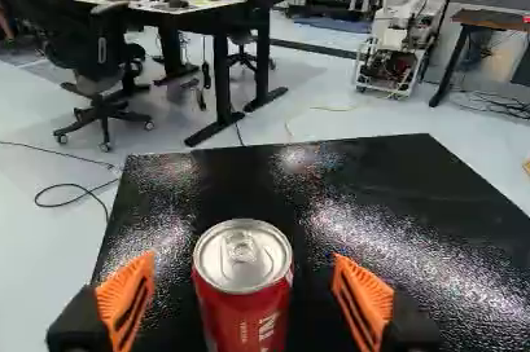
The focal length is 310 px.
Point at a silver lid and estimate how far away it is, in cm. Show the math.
Pixel: (242, 255)
Edge pixels: (193, 256), (290, 256)
Apparent size = 290 − 193 = 97 px
Real size ≈ 5.3 cm
Depth = focal length × real size / apparent size = 310 × 5.3 / 97 = 16.9 cm
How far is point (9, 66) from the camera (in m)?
3.370
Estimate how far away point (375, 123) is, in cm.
233.7
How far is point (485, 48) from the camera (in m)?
2.620
